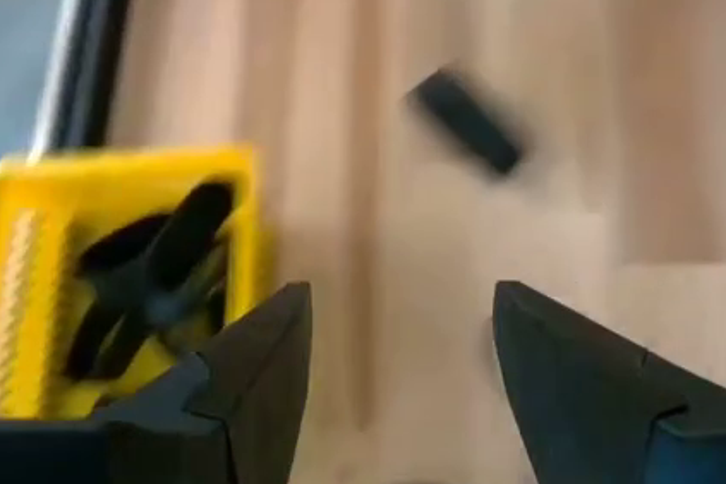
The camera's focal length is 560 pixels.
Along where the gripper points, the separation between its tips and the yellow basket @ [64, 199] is 12 centimeters.
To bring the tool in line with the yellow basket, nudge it left.
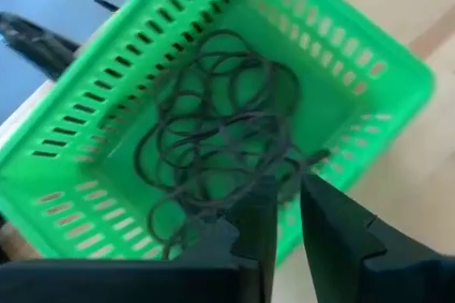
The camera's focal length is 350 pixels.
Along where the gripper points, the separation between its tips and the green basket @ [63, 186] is 5 centimeters.
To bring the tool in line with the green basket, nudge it left.
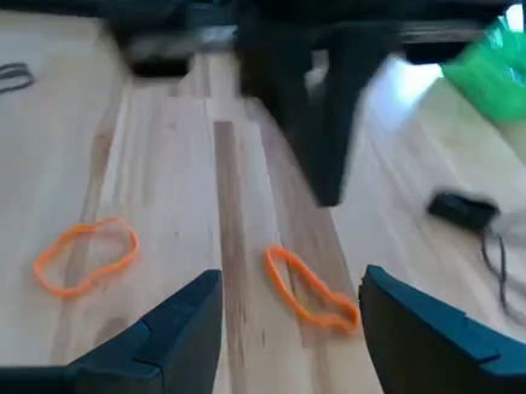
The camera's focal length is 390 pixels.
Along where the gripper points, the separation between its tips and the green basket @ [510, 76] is 33 centimeters.
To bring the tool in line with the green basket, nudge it right.
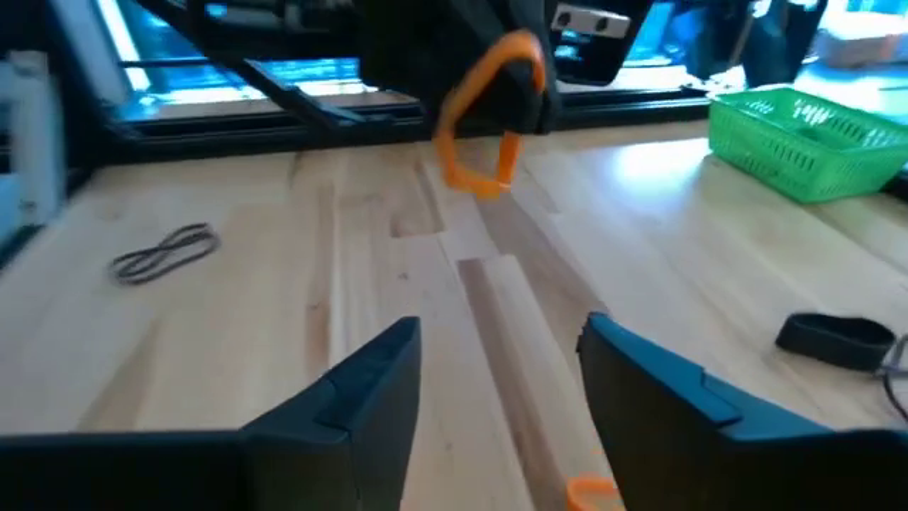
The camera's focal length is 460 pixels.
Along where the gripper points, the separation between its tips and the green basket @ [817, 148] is 28 centimeters.
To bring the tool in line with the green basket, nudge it right.
